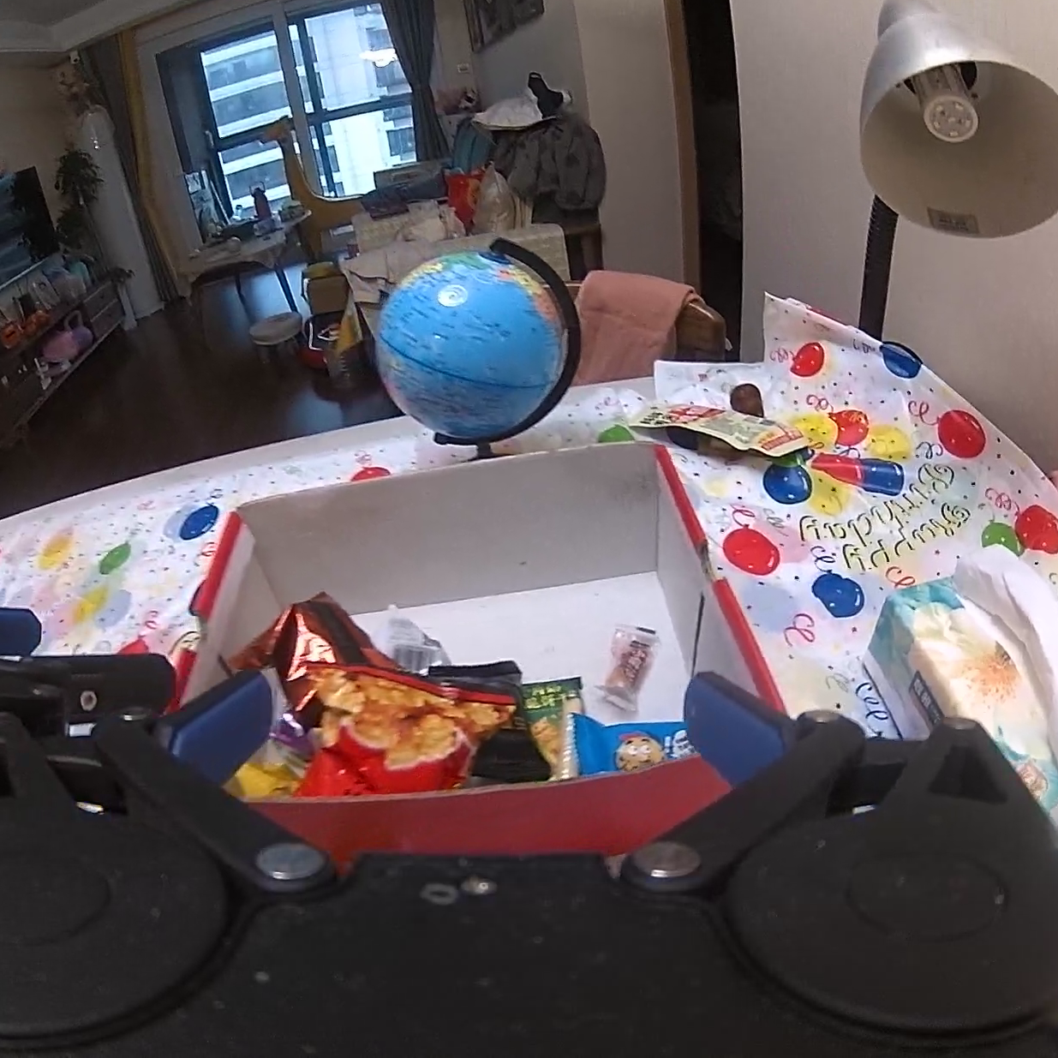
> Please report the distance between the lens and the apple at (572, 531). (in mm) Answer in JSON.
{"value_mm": null}
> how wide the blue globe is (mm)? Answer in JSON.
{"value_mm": 147}
